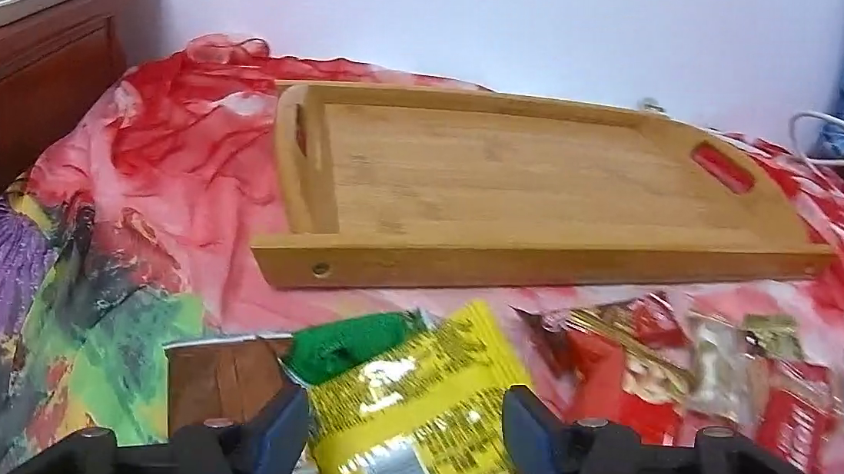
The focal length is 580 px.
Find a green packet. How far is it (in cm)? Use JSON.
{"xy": [352, 343], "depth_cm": 21.4}
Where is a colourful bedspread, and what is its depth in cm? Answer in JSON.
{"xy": [29, 327], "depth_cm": 21.3}
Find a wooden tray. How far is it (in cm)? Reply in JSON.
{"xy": [490, 174], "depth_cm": 38.1}
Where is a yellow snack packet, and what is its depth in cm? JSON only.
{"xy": [413, 419], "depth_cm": 18.1}
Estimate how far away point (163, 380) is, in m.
0.215
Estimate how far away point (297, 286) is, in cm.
26.6
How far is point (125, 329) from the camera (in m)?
0.232
